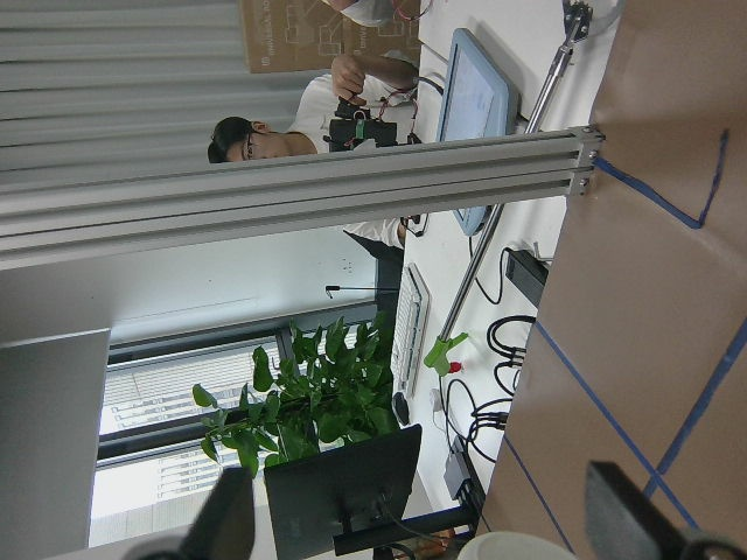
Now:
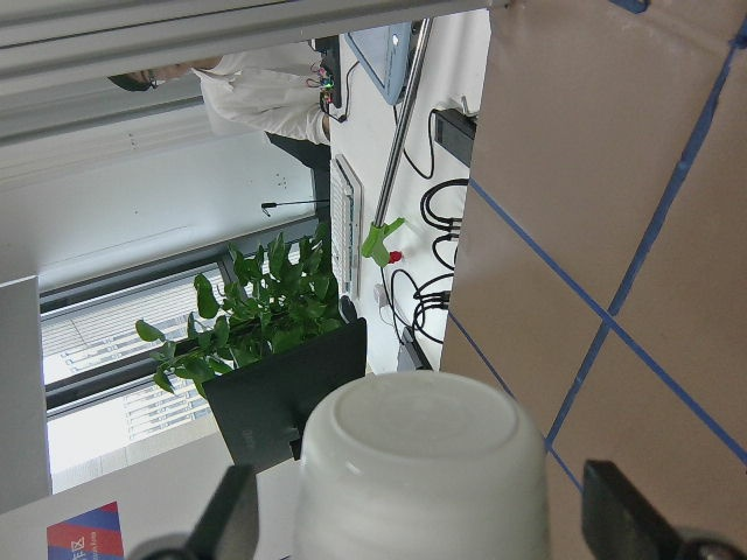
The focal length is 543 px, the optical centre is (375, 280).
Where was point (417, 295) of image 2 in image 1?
[474, 414]
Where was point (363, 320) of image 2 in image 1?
[419, 426]
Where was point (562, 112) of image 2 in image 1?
[624, 288]
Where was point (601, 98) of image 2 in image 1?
[659, 286]
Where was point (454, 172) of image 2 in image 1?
[521, 306]
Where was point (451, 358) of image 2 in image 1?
[501, 479]
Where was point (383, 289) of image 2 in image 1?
[439, 395]
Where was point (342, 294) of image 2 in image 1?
[397, 391]
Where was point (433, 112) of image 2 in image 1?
[506, 250]
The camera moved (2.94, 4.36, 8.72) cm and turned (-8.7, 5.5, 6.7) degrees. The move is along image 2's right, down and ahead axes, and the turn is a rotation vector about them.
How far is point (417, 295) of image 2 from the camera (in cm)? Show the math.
Match in image 1: (474, 414)
Lens distortion: small
With the camera's turn undone = (474, 414) rotated by (8.7, -5.5, -6.7) degrees = (429, 319)
Parallax in y = 319 - 295 = 24 px
Pixels from centre = 319 - 280 = 39 px
Depth = (focal length * move down - pixels from centre * move ahead) / parallax = (543 * 4.36 - 39 * 8.72) / 24 = (2367.48 - 340.08) / 24 = 2027.4 / 24 = 84.5 cm
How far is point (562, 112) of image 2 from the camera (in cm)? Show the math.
Match in image 1: (624, 288)
Lens distortion: small
With the camera's turn undone = (624, 288) rotated by (8.7, -5.5, -6.7) degrees = (561, 181)
Parallax in y = 181 - 112 = 69 px
Pixels from centre = 181 - 280 = -99 px
Depth = (focal length * move down - pixels from centre * move ahead) / parallax = (543 * 4.36 - (-99) * 8.72) / 69 = (2367.48 - (-863.28)) / 69 = 3230.76 / 69 = 46.8 cm
